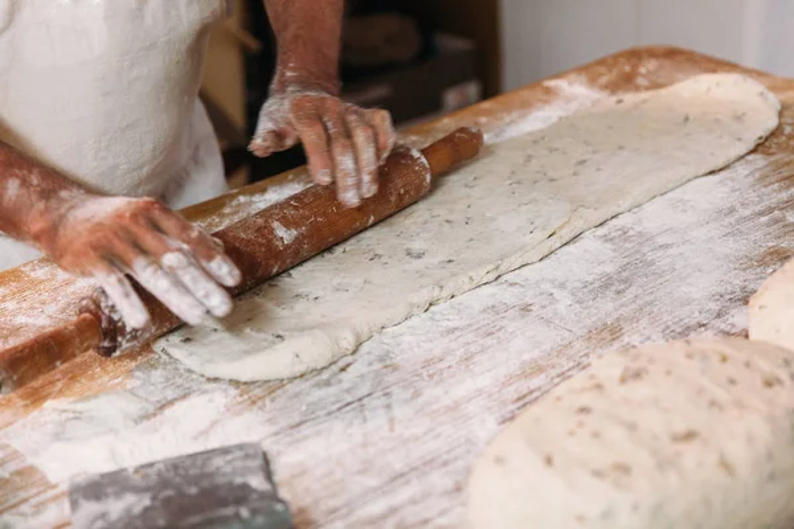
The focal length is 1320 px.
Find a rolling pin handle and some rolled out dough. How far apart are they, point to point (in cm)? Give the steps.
Rolling pin handle: at (453, 150), depth ~ 144.1 cm
Rolled out dough: at (485, 222), depth ~ 136.8 cm
Difference in the image plane ~ 8.7 cm
Depth difference = 144.1 - 136.8 = 7.3 cm
Distance = sqrt(difference in the image plane**2 + depth difference**2) = sqrt(8.7**2 + 7.3**2) = 11.4 cm
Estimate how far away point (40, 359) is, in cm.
114.0
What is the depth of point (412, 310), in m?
1.252
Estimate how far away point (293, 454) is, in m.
1.116
